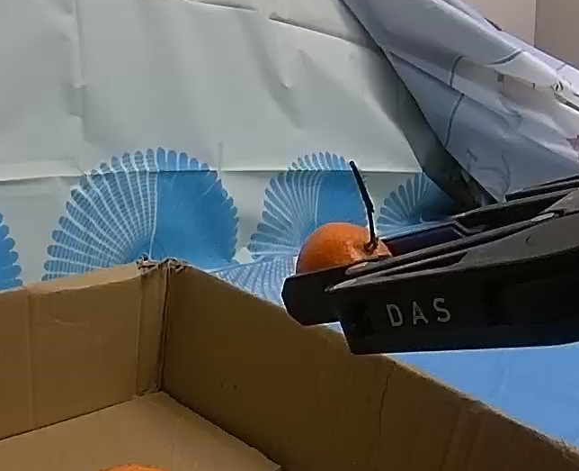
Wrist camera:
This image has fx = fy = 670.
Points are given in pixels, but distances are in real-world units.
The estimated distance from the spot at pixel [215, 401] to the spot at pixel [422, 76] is 79.7 centimetres.
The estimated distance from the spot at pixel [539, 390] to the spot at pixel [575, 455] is 36.8 centimetres.
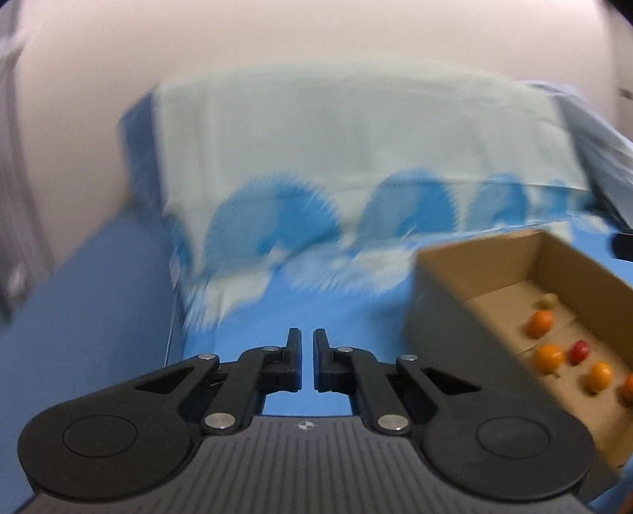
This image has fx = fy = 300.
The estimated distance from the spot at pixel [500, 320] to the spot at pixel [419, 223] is 31.6 centimetres.
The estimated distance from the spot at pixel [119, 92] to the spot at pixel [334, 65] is 52.1 centimetres.
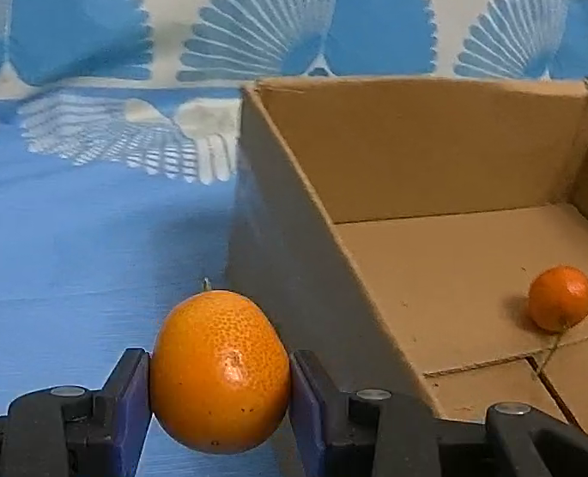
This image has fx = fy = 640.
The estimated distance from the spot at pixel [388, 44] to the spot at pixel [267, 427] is 55.9 centimetres.
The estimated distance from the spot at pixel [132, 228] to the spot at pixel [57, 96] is 19.3 centimetres.
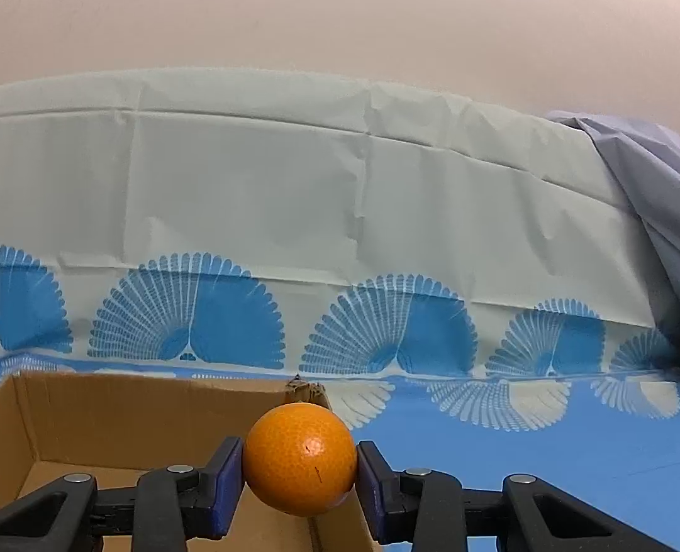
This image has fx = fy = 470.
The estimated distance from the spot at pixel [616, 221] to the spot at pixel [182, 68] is 77.2 centimetres.
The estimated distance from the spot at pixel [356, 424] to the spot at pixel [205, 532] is 49.3 centimetres.
